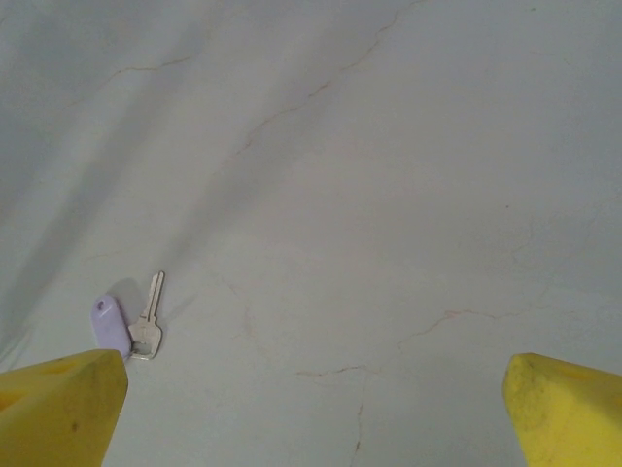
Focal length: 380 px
tcp to the small silver key at pixel <146, 335> along the approach axis, how far
No need to be exact. -> The small silver key at pixel <146, 335> lies ahead of the gripper tips, along the gripper axis, by 11 cm.
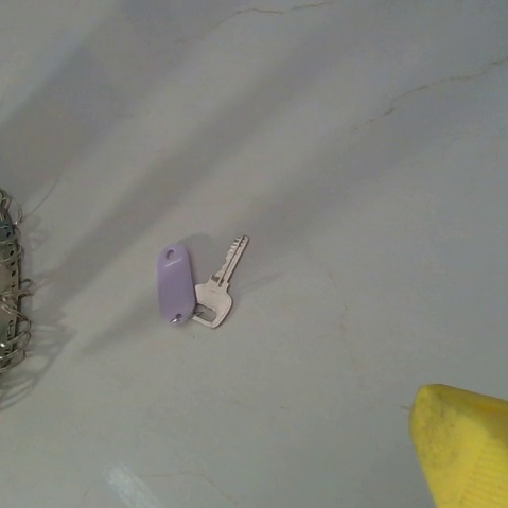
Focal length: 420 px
tcp to the small silver key at pixel <212, 293> along the approach axis, how far
No need to be exact. -> The small silver key at pixel <212, 293> lies ahead of the gripper tips, along the gripper axis, by 12 cm.
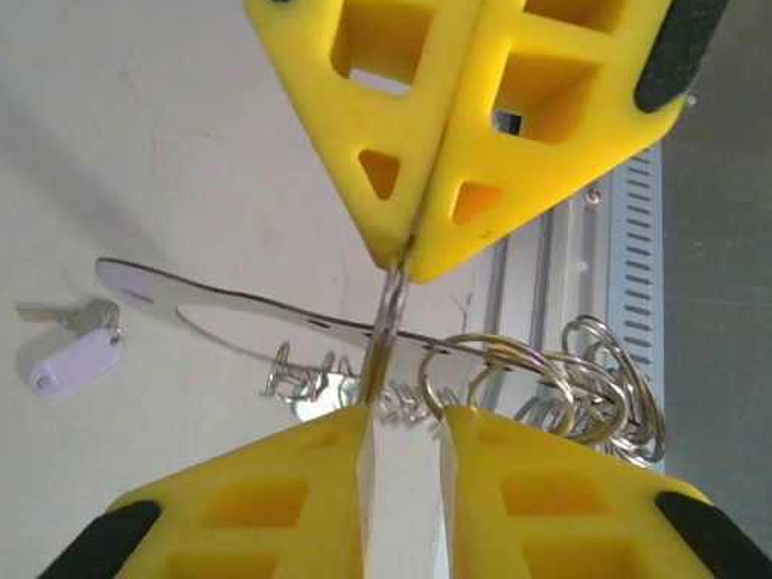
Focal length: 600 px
tcp to the lilac tag at pixel <90, 354> along the approach axis, how far
No need to be exact. -> The lilac tag at pixel <90, 354> lies ahead of the gripper tips, along the gripper axis, by 19 cm.
